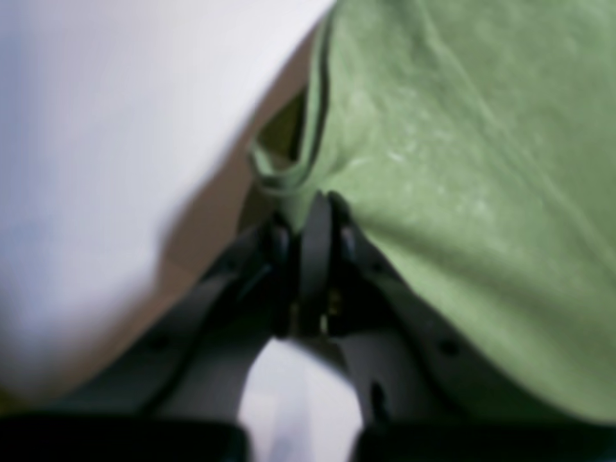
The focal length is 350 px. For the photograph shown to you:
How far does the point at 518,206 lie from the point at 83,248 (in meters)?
0.183

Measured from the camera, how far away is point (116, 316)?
5.51 inches

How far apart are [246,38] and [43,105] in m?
0.082

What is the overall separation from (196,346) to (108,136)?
0.109 metres

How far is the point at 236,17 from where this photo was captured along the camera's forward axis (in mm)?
142

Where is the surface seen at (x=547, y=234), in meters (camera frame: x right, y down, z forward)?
(0.107, 0.002, 0.157)

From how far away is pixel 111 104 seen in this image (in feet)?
0.441

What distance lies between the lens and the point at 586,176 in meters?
0.159

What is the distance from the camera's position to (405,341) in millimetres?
67

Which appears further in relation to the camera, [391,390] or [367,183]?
[367,183]

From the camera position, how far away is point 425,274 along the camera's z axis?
0.478 feet

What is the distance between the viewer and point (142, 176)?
0.454ft

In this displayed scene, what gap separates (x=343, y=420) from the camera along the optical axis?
0.533 feet

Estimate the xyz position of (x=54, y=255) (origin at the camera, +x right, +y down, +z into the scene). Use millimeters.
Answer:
(-99, 10, 134)

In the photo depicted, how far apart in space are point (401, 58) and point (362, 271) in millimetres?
98

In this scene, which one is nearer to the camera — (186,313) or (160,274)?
(186,313)

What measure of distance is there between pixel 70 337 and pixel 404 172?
5.89 inches

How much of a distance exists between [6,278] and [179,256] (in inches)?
2.54

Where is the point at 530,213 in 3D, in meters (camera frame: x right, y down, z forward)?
(0.098, -0.008, 0.155)

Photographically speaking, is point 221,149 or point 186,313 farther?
point 221,149

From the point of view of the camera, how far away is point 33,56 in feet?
0.419
